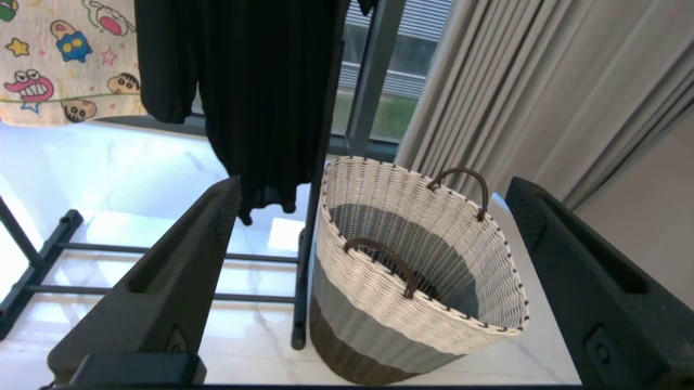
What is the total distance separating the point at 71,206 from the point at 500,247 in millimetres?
1262

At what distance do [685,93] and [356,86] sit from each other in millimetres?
1218

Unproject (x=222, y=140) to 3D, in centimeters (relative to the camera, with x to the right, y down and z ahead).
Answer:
(-22.1, -10.4, 63.3)

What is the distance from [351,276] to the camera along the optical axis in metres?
0.67

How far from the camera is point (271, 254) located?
44.55 inches

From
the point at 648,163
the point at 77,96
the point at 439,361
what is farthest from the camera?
the point at 648,163

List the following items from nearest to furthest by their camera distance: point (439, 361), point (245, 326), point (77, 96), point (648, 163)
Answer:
point (77, 96) < point (439, 361) < point (245, 326) < point (648, 163)

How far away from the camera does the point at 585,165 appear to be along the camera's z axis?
1.44m

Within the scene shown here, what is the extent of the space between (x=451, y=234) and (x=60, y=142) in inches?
55.88

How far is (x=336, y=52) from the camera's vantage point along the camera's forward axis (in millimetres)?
604

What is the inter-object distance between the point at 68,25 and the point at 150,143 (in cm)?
94.4

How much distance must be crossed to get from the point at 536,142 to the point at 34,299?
1.69m

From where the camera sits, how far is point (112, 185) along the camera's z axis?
3.885 ft

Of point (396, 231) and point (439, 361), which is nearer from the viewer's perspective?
point (439, 361)

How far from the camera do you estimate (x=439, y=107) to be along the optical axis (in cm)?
120.4

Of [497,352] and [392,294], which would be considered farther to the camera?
[497,352]

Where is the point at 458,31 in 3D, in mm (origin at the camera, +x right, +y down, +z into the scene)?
(343, -504, 1050)

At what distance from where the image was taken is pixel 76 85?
543 millimetres

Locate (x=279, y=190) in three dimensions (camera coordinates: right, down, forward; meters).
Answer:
(-0.145, -0.017, 0.775)

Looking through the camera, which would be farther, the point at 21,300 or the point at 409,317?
the point at 21,300

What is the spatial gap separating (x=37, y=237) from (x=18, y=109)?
2.278ft

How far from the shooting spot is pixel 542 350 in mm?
1058

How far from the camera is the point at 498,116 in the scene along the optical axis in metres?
1.22
